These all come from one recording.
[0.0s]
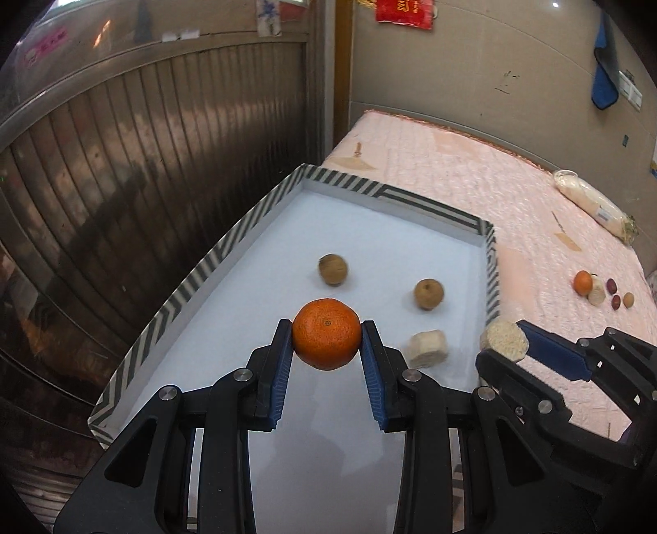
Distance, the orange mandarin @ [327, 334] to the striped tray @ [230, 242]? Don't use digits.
fourteen centimetres
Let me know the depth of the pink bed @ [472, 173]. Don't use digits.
thirty-seven centimetres
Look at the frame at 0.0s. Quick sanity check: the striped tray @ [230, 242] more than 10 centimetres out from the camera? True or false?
true
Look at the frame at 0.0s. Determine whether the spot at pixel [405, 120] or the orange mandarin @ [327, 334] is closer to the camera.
the orange mandarin @ [327, 334]
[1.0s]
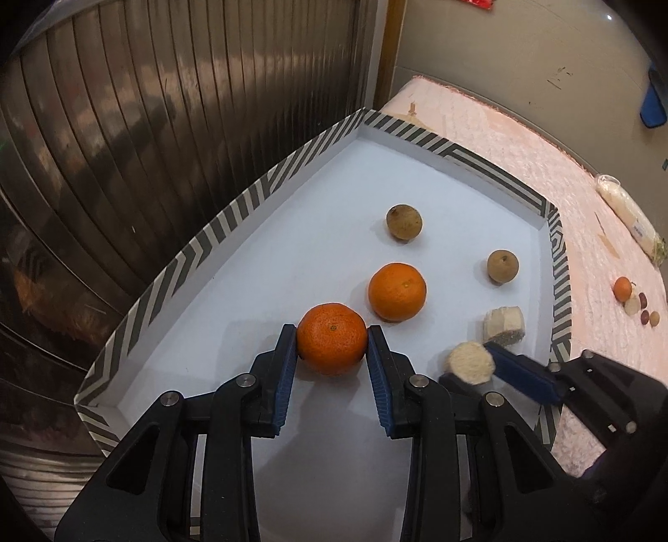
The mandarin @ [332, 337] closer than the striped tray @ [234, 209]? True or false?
true
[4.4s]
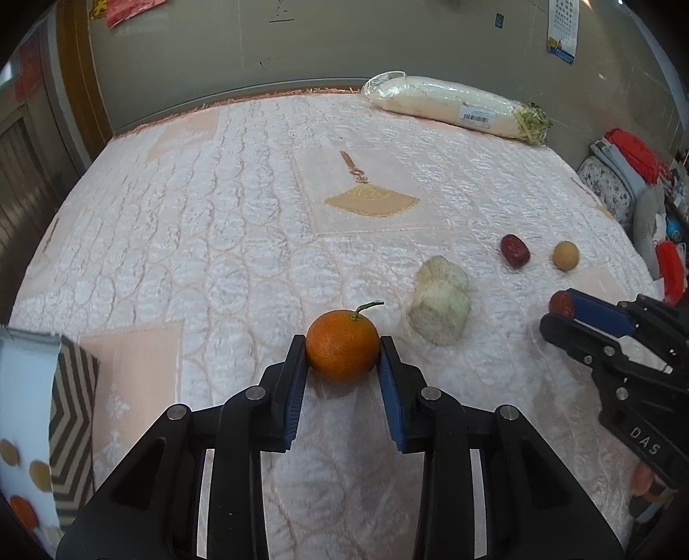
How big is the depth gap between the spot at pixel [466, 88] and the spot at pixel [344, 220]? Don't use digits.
nine centimetres
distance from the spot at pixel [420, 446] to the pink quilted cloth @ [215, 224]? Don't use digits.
nineteen centimetres
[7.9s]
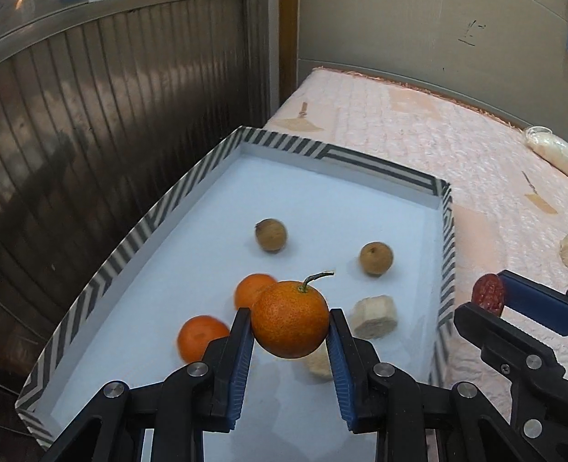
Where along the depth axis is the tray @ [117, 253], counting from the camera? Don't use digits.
seventeen centimetres
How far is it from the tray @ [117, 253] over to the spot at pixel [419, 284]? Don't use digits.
twenty-three centimetres
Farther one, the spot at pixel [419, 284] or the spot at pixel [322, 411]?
the spot at pixel [419, 284]
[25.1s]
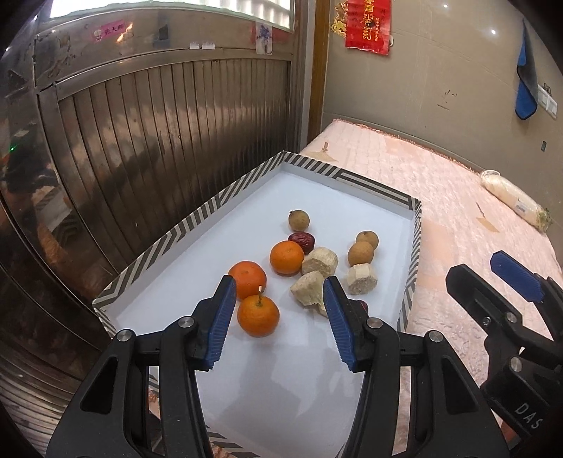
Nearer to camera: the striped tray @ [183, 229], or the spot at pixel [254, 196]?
the striped tray @ [183, 229]
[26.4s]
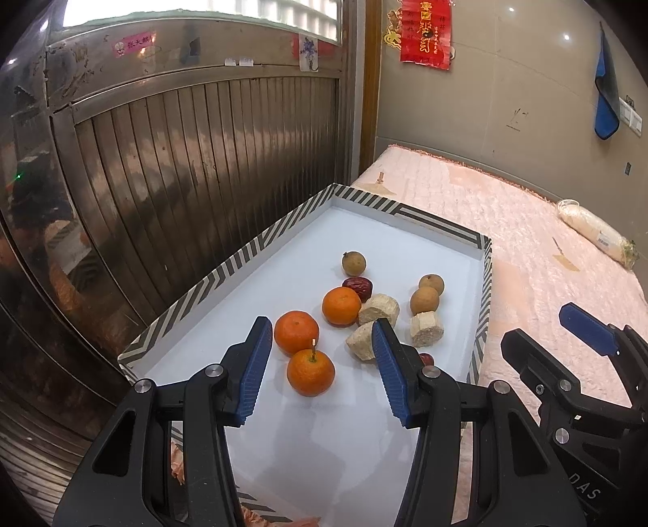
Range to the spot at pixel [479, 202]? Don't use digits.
forty-one centimetres
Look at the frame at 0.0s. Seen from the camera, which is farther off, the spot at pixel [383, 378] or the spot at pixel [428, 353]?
the spot at pixel [428, 353]
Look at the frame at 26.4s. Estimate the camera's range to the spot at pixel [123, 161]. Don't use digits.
eighteen centimetres
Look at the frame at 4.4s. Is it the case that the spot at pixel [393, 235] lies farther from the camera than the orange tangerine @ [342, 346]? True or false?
true
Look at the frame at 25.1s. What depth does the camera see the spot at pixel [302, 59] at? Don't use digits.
fifty-five centimetres
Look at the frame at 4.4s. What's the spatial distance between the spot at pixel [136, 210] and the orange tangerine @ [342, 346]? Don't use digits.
twenty-four centimetres
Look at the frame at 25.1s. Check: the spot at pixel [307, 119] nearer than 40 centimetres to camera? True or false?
false
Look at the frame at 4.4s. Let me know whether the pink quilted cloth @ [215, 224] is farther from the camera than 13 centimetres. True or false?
true
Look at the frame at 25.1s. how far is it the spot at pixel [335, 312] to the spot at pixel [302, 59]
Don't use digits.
seventy-six centimetres
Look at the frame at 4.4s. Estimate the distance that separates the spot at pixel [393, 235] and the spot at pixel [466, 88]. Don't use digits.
thirty-one centimetres
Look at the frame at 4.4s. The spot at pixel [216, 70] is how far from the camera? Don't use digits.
forty centimetres
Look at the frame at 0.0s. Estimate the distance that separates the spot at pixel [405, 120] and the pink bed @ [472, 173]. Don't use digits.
twenty-six centimetres
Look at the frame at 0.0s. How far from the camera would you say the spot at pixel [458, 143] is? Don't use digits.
forty-six centimetres
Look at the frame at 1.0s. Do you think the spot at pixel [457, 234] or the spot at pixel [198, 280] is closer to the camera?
the spot at pixel [198, 280]
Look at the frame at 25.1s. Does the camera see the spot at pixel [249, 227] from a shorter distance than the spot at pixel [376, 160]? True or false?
true
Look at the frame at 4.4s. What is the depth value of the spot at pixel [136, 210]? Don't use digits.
nineteen centimetres
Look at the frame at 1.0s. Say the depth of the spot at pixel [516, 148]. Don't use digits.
thirty-one centimetres
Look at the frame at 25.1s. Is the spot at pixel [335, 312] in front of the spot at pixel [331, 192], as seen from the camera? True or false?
true
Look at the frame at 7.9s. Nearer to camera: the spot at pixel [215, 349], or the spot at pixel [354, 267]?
the spot at pixel [215, 349]
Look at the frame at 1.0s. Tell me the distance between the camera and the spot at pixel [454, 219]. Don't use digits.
nineteen centimetres
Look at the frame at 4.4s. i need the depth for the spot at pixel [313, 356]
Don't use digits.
ten centimetres
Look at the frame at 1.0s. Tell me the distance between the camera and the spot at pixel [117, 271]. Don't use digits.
eighteen centimetres
